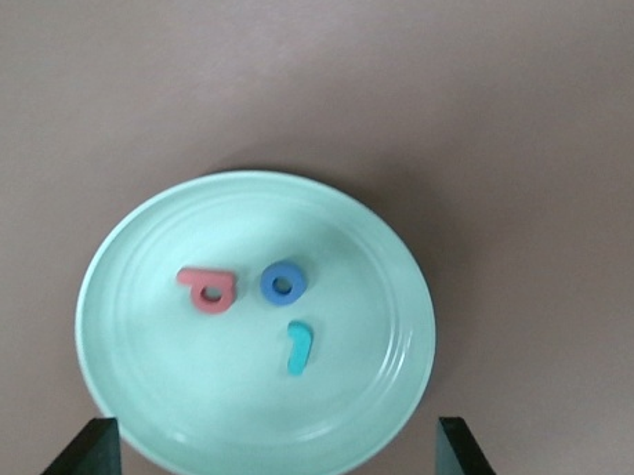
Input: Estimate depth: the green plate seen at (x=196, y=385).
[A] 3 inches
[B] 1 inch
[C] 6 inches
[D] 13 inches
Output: [D]
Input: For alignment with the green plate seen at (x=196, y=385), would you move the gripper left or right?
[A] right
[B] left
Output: [B]
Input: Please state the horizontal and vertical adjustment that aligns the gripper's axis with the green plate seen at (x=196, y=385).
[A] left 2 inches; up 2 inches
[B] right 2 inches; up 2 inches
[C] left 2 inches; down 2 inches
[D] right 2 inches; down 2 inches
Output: [C]
